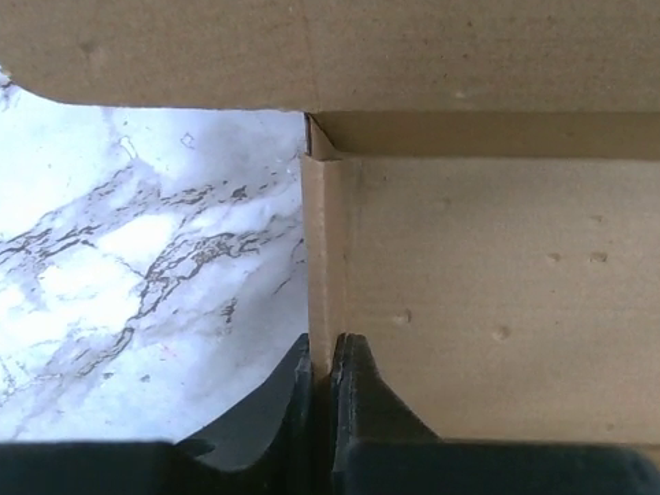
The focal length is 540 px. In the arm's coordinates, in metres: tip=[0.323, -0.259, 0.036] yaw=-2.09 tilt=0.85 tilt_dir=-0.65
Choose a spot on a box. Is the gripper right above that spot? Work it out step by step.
Box: at (548, 180)
Going straight down, the gripper lands at: (323, 335)
Error right in the image ~ 0.063 m
Error up in the image ~ 0.047 m
Image right, in the arm's axes = (cos(yaw), sin(yaw)) = (cos(-2.09), sin(-2.09)) = (-0.496, -0.868)
Image up, in the arm's axes = (-sin(yaw), cos(yaw)) = (0.868, -0.496)
Move = error right * image right + error up * image up = 0.063 * (-0.496, -0.868) + 0.047 * (0.868, -0.496) = (0.010, -0.078) m
Goal = tip + move = (0.323, -0.259) + (0.010, -0.078) = (0.333, -0.337) m
Distance to move = sqrt(0.010**2 + (-0.078)**2) = 0.079 m
Lined up (within 0.02 m)? 0.079 >= 0.02, so no
